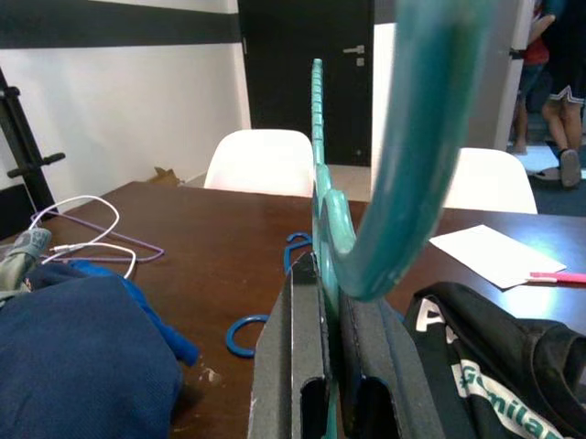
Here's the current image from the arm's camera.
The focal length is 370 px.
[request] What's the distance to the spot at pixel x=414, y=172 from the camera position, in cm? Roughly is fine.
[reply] Maybe 5 centimetres.
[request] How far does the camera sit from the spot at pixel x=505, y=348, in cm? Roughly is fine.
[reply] The camera is 27 centimetres from the spot at pixel x=505, y=348.
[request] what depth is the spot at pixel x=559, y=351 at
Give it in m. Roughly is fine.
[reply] 0.25 metres, roughly.
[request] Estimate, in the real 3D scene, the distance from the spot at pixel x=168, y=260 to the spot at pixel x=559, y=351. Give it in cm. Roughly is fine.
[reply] About 47 centimetres apart.
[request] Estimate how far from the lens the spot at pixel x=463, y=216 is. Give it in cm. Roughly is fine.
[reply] Depth: 61 centimetres.
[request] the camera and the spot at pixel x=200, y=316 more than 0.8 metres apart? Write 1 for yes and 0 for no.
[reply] 0
